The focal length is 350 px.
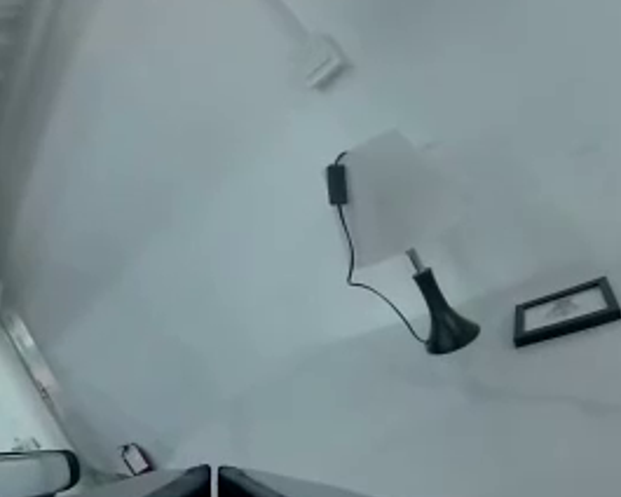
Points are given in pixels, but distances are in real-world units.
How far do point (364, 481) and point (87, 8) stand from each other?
1529 millimetres

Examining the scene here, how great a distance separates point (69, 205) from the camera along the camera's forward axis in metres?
1.42

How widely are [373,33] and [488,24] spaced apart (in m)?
0.21

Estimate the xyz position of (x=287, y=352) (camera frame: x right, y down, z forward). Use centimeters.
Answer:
(-6.4, 31.3, 103.8)

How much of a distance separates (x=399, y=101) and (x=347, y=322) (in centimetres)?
52.0

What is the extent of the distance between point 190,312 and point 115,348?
0.78m

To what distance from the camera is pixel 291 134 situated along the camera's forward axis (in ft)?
2.70

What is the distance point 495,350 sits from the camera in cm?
52.8

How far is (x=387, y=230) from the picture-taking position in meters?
0.54

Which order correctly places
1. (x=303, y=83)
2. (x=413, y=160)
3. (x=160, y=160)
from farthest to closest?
1. (x=160, y=160)
2. (x=303, y=83)
3. (x=413, y=160)

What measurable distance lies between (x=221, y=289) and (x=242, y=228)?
236mm

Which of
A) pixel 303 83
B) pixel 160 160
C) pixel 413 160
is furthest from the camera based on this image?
pixel 160 160

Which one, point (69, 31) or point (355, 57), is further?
point (69, 31)

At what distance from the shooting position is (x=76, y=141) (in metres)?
1.24

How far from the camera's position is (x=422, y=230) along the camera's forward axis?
1.766 feet

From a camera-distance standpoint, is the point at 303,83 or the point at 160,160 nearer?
the point at 303,83

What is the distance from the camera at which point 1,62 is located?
4.244 ft

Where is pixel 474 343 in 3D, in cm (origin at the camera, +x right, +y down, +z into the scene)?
(28.0, 15.0, 58.1)

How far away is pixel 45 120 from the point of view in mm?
1308

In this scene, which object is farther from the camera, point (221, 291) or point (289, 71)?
point (221, 291)

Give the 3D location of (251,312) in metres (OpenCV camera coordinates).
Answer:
(-0.175, 0.196, 1.058)

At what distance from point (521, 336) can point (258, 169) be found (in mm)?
671

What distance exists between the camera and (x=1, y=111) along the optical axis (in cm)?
150.6
